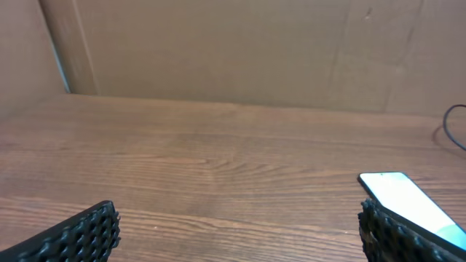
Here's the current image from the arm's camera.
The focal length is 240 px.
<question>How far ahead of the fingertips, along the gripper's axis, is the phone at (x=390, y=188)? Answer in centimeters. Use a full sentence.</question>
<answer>To be level with the phone at (x=390, y=188), the gripper must still advance 20.2cm.</answer>
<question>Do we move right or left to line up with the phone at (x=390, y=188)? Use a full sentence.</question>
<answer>With respect to the fingers, the phone at (x=390, y=188) is located on the right.</answer>
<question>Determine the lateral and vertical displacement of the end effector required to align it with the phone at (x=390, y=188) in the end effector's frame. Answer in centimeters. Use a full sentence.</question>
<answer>To line the gripper up with the phone at (x=390, y=188) in its own frame, it should move 23.0cm right and 15.4cm down.</answer>
